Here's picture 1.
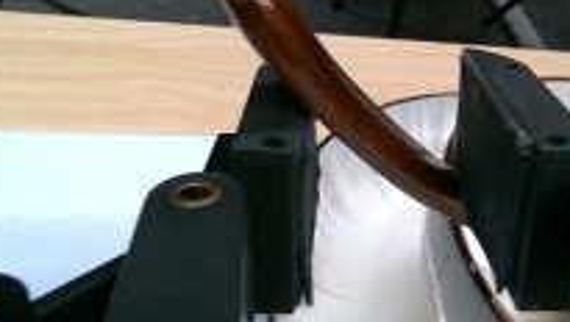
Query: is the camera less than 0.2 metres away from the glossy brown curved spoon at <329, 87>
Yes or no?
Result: Yes.
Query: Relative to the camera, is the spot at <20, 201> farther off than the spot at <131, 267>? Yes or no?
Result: Yes.
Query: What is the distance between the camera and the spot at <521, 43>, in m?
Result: ~1.404 metres.
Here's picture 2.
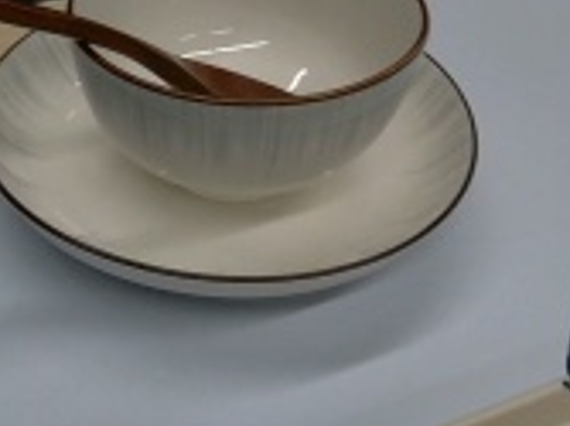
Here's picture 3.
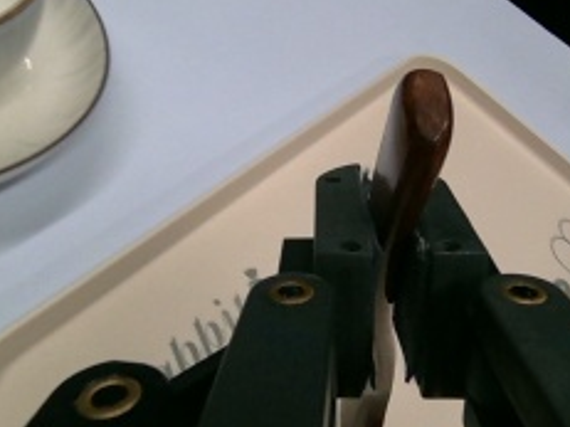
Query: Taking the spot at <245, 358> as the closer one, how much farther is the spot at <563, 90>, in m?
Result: ~0.411 metres.
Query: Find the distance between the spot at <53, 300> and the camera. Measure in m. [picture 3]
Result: ~0.210 metres.
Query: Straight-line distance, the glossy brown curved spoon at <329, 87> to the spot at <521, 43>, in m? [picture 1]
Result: ~1.459 metres.
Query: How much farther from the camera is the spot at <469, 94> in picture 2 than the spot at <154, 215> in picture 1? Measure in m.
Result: 0.275 metres.
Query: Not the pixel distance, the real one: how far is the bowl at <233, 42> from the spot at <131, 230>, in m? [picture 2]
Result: ~0.085 metres.
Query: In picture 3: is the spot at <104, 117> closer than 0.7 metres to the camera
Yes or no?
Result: Yes.
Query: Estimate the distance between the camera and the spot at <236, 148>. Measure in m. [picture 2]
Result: ~0.214 metres.
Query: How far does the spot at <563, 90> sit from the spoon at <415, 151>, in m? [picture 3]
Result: ~0.474 metres.
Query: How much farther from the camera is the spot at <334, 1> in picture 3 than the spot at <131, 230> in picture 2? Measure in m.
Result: 0.166 metres.
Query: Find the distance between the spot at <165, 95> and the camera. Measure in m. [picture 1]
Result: ~0.284 metres.
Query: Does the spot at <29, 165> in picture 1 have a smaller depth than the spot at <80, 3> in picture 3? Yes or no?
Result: Yes.
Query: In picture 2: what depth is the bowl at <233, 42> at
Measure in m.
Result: ~0.285 metres.
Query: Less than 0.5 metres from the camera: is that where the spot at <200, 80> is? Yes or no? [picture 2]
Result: Yes.
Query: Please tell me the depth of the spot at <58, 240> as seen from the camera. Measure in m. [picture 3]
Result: ~0.238 metres.
